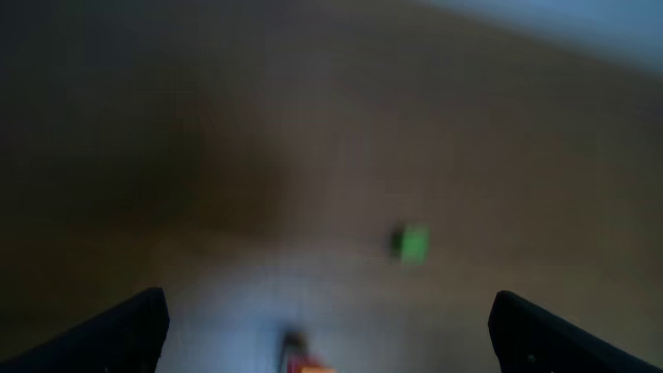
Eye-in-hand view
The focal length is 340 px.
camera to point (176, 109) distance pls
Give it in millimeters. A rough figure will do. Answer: 353 mm
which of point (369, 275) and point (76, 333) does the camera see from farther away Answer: point (369, 275)
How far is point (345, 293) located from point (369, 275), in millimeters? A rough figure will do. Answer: 33 mm
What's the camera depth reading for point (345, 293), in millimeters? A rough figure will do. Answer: 347 mm
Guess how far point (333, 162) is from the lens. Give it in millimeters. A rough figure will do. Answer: 388 mm
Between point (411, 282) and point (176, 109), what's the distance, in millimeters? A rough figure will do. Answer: 315 mm
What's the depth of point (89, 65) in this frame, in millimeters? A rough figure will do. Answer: 340 mm
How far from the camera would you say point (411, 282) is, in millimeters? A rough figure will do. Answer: 371 mm
